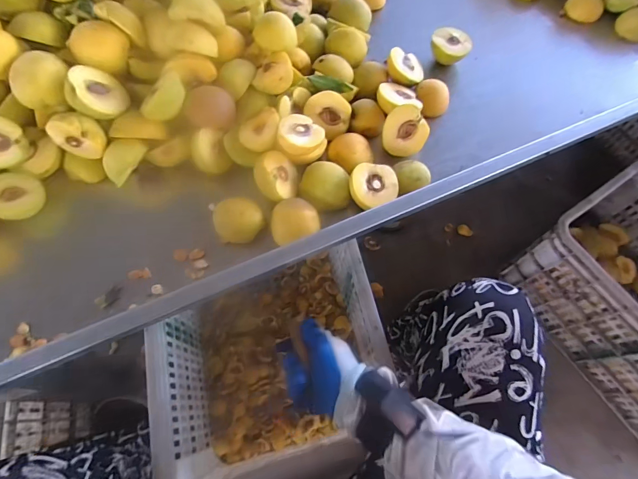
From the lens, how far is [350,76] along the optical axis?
1.872 ft

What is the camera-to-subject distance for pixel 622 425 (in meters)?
0.76

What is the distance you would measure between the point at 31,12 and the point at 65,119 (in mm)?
170

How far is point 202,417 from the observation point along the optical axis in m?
0.69

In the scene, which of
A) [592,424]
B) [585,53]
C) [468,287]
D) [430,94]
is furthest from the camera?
[592,424]

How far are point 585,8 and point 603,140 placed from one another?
1.573 feet

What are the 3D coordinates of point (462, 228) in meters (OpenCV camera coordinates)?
(0.376, -0.030, 0.938)

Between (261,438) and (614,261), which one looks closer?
(261,438)

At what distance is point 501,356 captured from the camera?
37.9 cm

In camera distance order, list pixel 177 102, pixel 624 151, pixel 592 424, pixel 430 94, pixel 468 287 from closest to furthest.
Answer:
pixel 468 287, pixel 177 102, pixel 430 94, pixel 592 424, pixel 624 151

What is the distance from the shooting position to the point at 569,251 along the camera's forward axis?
0.65 metres

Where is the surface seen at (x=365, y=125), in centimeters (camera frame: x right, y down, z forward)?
(7.1, -17.1, 54.7)

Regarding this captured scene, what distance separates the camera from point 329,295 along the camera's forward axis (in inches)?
32.69

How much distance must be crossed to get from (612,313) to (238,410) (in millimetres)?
724

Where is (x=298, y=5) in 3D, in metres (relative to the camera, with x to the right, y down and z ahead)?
(-0.032, -0.382, 0.601)

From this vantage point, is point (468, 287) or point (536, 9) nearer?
point (468, 287)

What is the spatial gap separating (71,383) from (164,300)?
0.42 m

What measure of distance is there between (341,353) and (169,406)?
300 millimetres

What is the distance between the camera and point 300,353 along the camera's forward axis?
0.46 m

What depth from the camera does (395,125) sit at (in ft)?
1.70

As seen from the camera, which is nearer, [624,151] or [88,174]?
[88,174]

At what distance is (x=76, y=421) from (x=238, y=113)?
0.64 metres

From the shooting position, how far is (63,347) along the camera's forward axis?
392 millimetres
